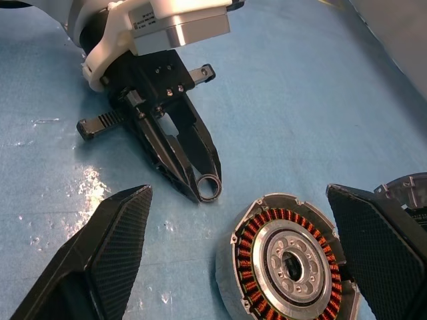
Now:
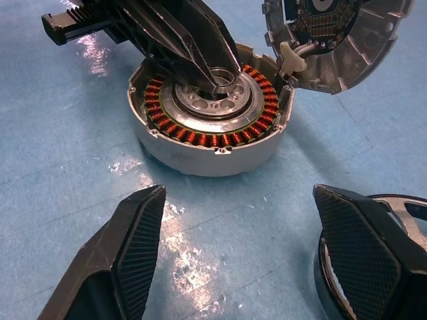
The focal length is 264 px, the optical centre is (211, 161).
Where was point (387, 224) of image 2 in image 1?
on the gripper
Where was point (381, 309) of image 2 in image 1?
on the gripper
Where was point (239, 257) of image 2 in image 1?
out of view
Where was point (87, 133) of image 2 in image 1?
[24, 185]
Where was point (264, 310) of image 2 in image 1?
out of view
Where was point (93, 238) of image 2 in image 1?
on the gripper
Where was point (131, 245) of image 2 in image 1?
on the gripper
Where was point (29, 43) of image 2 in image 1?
[11, 50]
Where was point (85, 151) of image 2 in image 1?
[12, 206]
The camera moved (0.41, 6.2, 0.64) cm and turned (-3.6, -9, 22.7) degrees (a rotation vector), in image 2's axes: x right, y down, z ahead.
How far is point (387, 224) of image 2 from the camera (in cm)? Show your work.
Same point in image 1: it moves with the camera, so can't triangulate
Estimated depth ≈ 6.9 cm
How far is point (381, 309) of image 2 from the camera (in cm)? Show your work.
Same point in image 1: it moves with the camera, so can't triangulate
Estimated depth ≈ 6.5 cm
